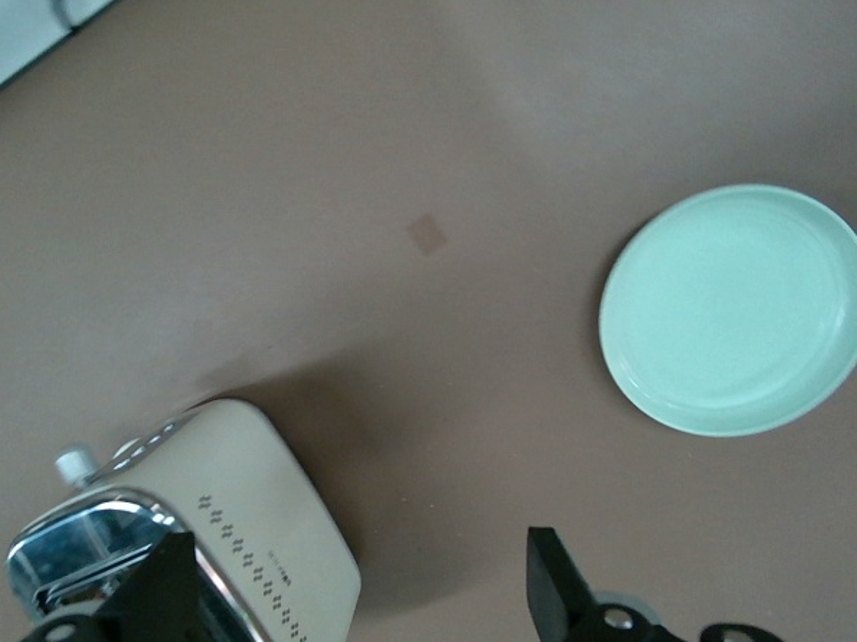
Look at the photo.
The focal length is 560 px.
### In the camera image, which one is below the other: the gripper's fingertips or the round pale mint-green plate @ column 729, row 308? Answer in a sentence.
The gripper's fingertips appear below the round pale mint-green plate @ column 729, row 308 in the camera image.

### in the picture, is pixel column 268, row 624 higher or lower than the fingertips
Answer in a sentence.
In the picture, pixel column 268, row 624 appears lower than the fingertips.

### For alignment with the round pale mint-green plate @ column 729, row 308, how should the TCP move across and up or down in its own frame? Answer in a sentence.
The sideways and vertical offset from the gripper's axis to the round pale mint-green plate @ column 729, row 308 is 0.27 m right and 0.06 m up.

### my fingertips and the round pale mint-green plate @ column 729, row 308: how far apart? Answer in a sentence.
The round pale mint-green plate @ column 729, row 308 lies roughly 0.40 m from the fingertips.

